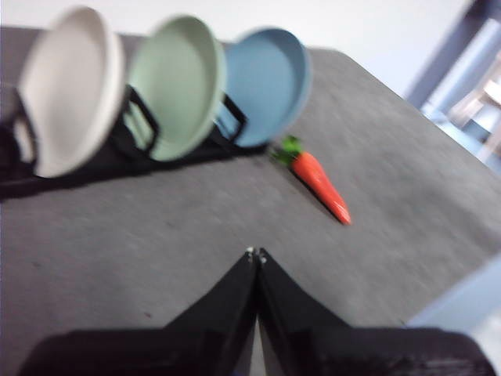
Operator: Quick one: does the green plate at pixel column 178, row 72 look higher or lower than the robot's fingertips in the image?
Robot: higher
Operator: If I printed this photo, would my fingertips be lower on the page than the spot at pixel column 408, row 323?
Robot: no
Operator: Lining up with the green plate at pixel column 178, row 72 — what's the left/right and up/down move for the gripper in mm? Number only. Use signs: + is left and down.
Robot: 112, -49
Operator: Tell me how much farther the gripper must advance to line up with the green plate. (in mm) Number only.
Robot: 421
